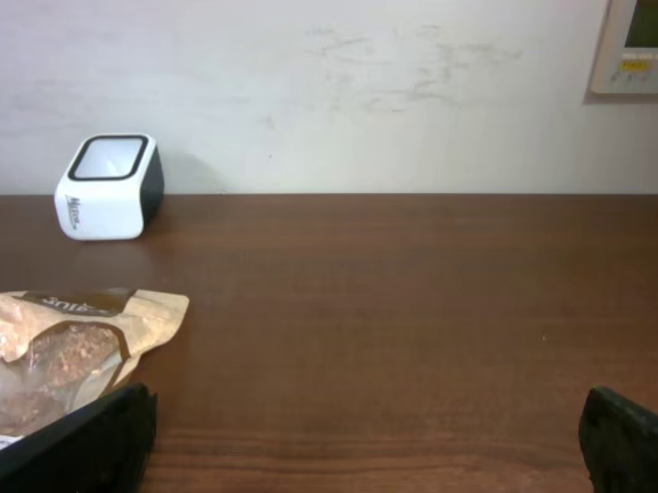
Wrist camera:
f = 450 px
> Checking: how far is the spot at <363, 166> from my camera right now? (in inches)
24.7
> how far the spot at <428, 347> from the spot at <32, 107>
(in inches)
22.9
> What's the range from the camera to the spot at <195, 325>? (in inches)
15.4
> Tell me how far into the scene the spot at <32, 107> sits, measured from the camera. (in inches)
23.6
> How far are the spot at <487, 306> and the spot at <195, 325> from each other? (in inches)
10.3
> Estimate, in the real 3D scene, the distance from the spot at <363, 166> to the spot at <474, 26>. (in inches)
8.9
